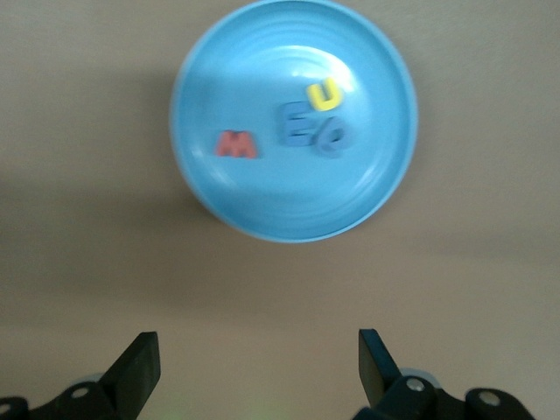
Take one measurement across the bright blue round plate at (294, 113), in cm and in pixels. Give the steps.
Physical span ≈ 19.7 cm
Edge pixels: (171, 121), (416, 121)
Span in the image = 416 − 171 = 245 px
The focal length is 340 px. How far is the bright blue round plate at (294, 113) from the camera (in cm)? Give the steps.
Depth = focal length × physical span / span in the image = 340 × 19.7 / 245 = 27.3 cm
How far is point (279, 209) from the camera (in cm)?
31.8
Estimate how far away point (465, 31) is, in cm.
25.7
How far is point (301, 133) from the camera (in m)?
0.29
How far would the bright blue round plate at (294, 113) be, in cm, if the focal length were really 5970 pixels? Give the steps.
Depth = focal length × physical span / span in the image = 5970 × 19.7 / 245 = 480.0 cm
